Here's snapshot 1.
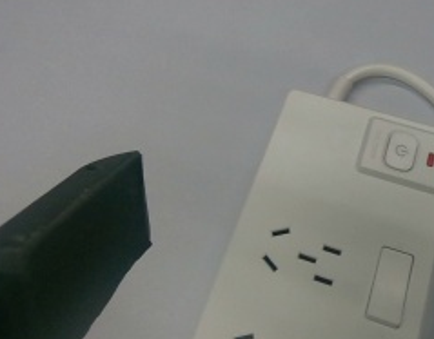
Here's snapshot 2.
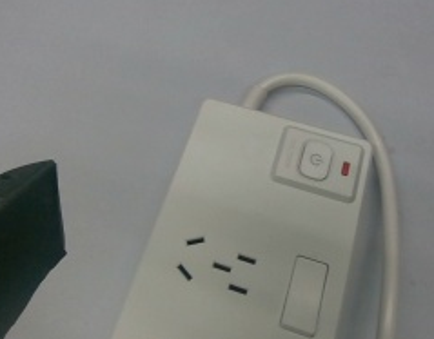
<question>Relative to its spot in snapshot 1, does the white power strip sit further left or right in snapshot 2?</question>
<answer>Left.</answer>
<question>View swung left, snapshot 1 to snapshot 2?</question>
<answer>No.</answer>
